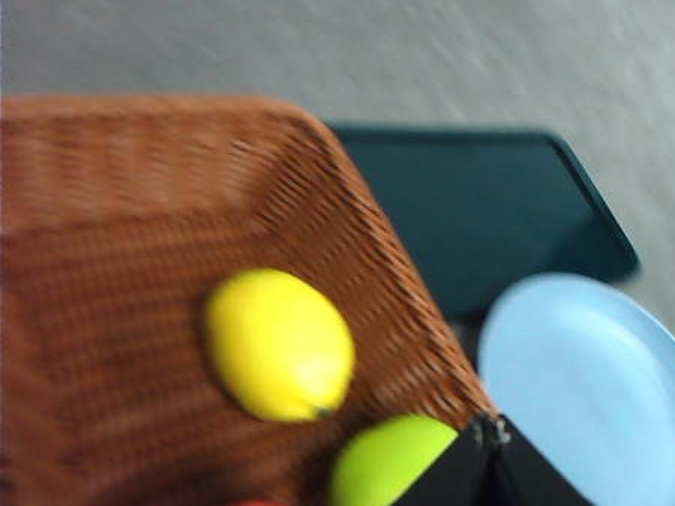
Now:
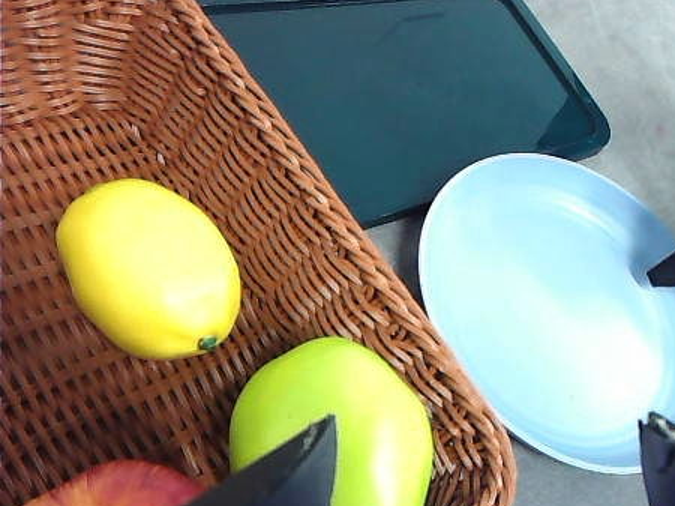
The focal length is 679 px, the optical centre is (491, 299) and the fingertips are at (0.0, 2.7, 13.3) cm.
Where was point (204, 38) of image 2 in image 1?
[341, 166]
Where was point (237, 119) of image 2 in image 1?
[358, 231]
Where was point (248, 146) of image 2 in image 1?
[363, 253]
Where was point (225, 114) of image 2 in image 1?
[348, 226]
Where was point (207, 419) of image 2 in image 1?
[302, 477]
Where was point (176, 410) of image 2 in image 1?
[276, 467]
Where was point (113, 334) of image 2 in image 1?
[243, 396]
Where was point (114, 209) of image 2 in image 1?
[265, 294]
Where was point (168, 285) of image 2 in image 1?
[301, 360]
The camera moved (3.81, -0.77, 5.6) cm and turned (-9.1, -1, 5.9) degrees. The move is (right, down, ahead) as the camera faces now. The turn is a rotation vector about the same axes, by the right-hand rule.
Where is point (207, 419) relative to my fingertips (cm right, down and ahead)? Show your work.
Match in image 1: (302, 477)
Lens distortion: small
Corrected for the turn = (302, 477) rotated by (9.1, 1, -5.9) degrees = (333, 382)
Parallax in x = 333 - 207 = 126 px
Pixels from centre = 333 - 491 = -158 px
Depth = (focal length * move right - pixels from centre * move ahead) / parallax = (679 * 3.81 - (-158) * 5.6) / 126 = (2586.99 - (-884.8)) / 126 = 3471.79 / 126 = 27.6 cm
Right of the camera = (x - centre x) * depth / focal length = (207 - 491) * 27.6 / 679 = -11.5 cm
Down from the camera = (y - centre y) * depth / focal length = (419 - 299) * 27.6 / 679 = 4.9 cm
Offset = (right, down, depth) - fingertips = (-11.5, 4.9, 27.6) - (0.0, 2.7, 13.3) = (-11.5, 2.2, 14.3) cm
Between the fingers? no
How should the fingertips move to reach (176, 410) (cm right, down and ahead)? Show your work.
Match in image 1: (276, 467)
Lens distortion: small
Corrected for the turn = (276, 467) rotated by (9.1, 1, -5.9) degrees = (307, 375)
Parallax in x = 307 - 176 = 131 px
Pixels from centre = 307 - 491 = -184 px
Depth = (focal length * move right - pixels from centre * move ahead) / parallax = (679 * 3.81 - (-184) * 5.6) / 131 = (2586.99 - (-1030.4)) / 131 = 3617.39 / 131 = 27.6 cm
Right of the camera = (x - centre x) * depth / focal length = (176 - 491) * 27.6 / 679 = -12.8 cm
Down from the camera = (y - centre y) * depth / focal length = (410 - 299) * 27.6 / 679 = 4.5 cm
Offset = (right, down, depth) - fingertips = (-12.8, 4.5, 27.6) - (0.0, 2.7, 13.3) = (-12.8, 1.8, 14.3) cm
Between the fingers? no
